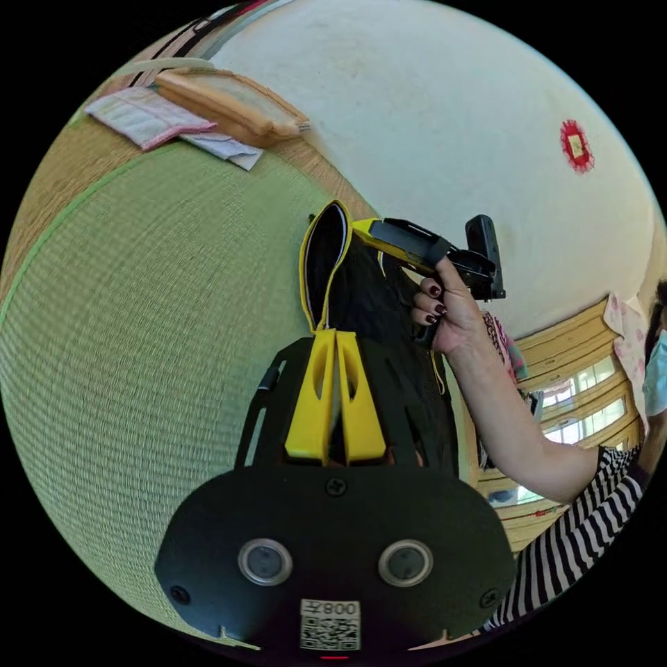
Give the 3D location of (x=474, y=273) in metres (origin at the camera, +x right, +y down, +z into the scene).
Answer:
(0.161, -0.078, 0.186)

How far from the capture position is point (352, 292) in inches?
10.32

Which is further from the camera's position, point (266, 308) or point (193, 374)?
point (266, 308)

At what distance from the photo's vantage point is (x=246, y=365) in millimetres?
134

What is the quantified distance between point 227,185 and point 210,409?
0.23 meters

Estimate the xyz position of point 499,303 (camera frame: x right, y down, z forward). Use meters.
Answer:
(0.949, -0.216, 0.887)

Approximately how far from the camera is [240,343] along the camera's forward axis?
135mm

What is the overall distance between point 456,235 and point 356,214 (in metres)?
0.45

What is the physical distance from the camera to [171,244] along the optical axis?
0.11m

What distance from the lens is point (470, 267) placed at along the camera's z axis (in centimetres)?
19.0

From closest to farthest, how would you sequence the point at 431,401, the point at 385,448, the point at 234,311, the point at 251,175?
the point at 385,448 < the point at 234,311 < the point at 251,175 < the point at 431,401

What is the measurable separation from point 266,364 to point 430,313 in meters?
0.18

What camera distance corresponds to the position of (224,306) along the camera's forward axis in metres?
0.13

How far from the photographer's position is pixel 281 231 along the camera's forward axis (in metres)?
0.20

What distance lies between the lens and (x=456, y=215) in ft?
1.72

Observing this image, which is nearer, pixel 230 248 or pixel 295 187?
pixel 230 248

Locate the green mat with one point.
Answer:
[139, 313]

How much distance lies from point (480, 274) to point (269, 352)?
24.1 centimetres
